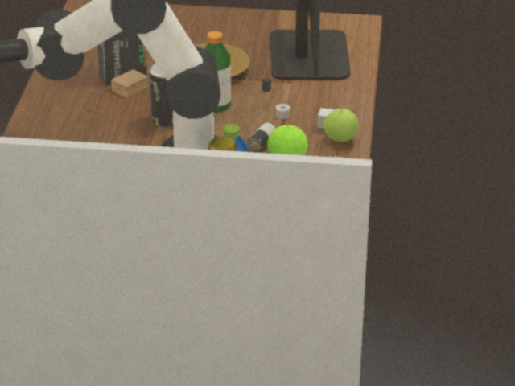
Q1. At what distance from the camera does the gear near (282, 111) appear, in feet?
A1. approximately 10.2 ft

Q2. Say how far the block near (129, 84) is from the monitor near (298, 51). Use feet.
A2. approximately 1.3 ft

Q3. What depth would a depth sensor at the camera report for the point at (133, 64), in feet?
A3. approximately 10.6 ft

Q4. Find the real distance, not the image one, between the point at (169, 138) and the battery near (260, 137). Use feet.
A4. approximately 0.6 ft

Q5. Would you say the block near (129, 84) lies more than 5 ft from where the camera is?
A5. yes

